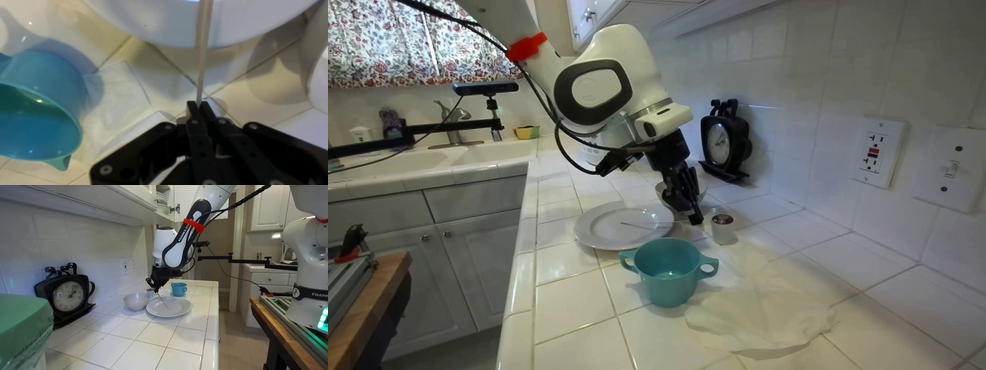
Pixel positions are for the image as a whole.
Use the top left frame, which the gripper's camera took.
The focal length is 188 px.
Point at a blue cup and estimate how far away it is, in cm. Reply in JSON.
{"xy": [48, 69], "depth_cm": 14.9}
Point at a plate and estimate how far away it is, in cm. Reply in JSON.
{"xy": [164, 29], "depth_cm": 14.3}
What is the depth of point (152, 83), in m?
0.208
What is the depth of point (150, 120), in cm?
23.7
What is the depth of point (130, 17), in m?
0.136
